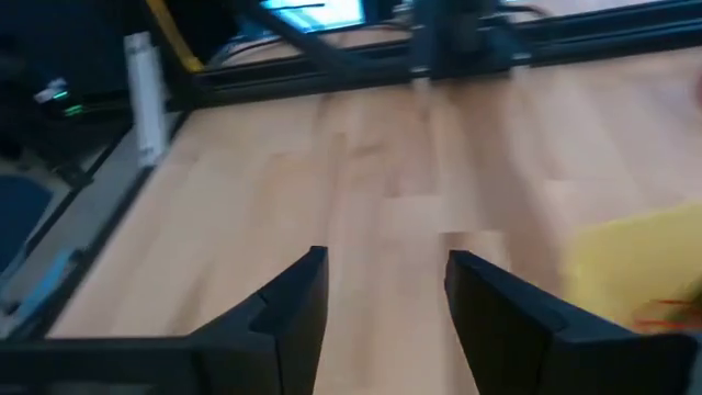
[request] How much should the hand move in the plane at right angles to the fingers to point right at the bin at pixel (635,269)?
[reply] Right by 0.145 meters and down by 0.051 meters
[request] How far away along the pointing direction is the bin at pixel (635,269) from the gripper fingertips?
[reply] ~0.076 meters
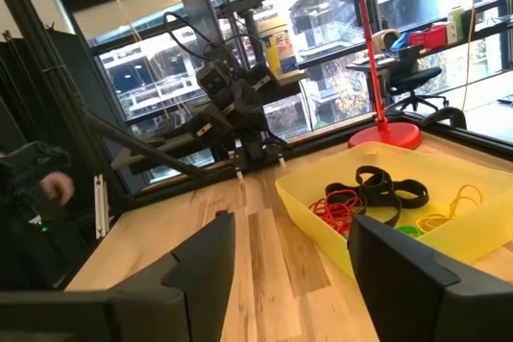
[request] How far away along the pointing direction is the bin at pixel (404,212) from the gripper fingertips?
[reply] ~0.272 meters
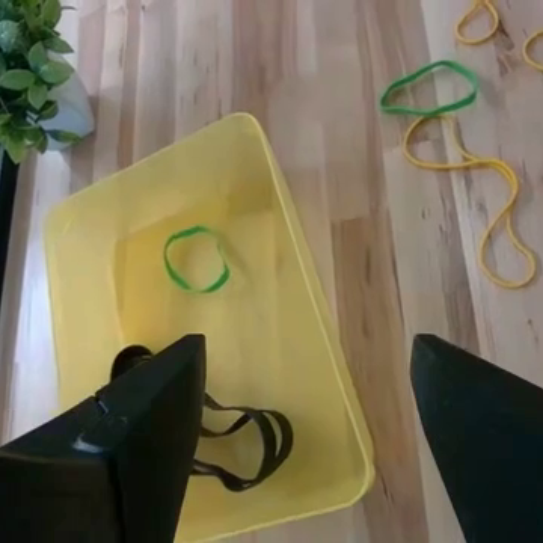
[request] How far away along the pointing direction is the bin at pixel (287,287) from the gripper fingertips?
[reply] ~0.239 meters
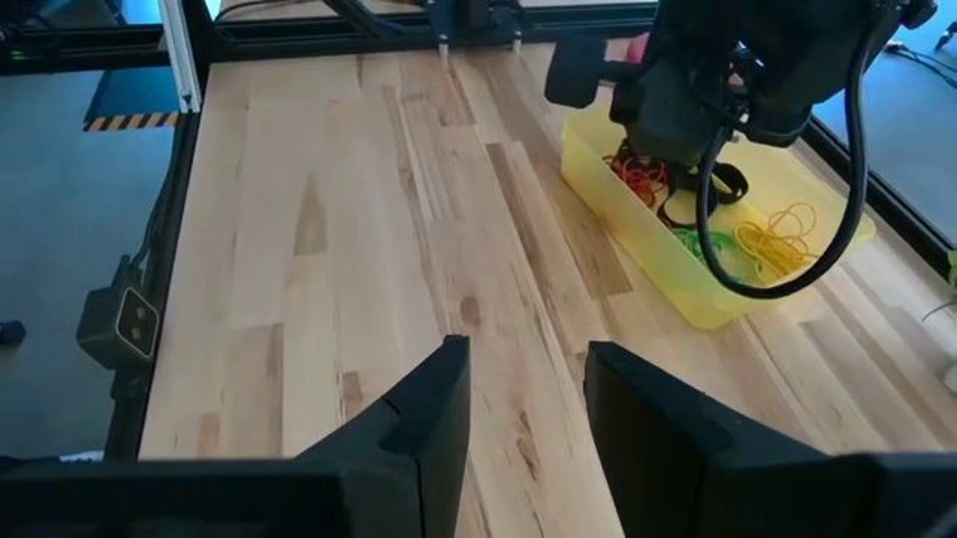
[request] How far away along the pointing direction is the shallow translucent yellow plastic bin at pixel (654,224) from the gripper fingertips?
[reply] ~0.307 meters
